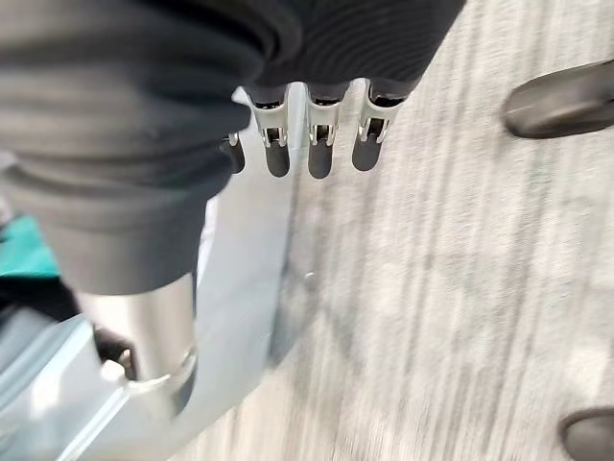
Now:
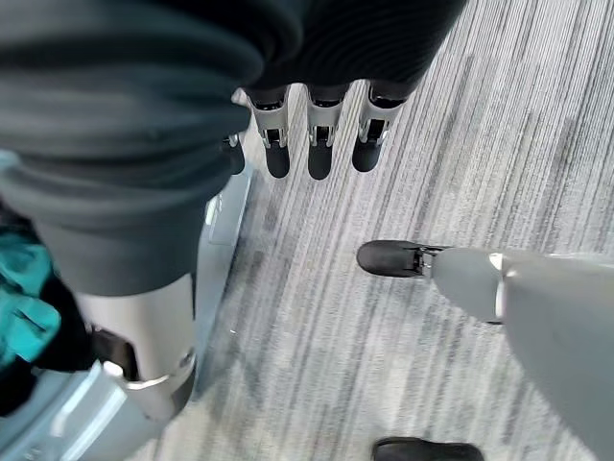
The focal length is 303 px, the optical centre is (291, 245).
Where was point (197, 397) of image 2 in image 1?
[274, 363]
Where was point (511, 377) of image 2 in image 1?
out of view
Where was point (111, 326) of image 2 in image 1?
on the gripper
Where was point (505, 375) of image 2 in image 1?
out of view
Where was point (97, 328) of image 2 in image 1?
on the gripper
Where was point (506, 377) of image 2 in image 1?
out of view
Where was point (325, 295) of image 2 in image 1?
[447, 195]
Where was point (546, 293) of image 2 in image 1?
out of view
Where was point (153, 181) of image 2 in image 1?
on the gripper
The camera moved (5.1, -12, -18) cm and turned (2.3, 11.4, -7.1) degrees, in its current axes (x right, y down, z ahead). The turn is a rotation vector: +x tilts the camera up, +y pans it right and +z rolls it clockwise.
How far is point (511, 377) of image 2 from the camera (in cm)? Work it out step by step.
In image 1: out of view, so can't triangulate
Estimated depth ≈ 49.3 cm
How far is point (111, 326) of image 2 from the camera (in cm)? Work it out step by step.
In image 1: it moves with the camera, so can't triangulate
Estimated depth ≈ 7.3 cm
